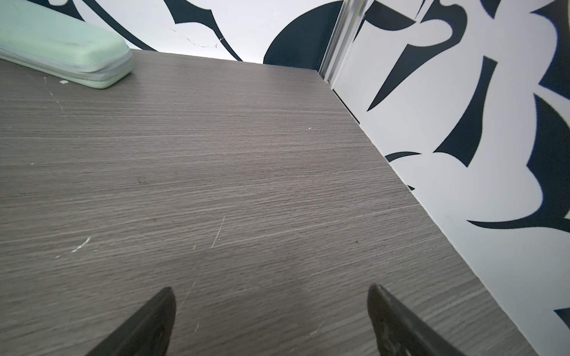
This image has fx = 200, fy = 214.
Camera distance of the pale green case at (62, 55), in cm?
21.5 centimetres
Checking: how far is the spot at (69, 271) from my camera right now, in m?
0.128 metres
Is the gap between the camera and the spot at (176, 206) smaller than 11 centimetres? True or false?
false
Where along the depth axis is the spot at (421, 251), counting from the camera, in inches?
8.1 inches
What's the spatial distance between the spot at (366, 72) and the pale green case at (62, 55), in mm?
449 millimetres
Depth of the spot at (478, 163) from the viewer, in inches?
9.6 inches
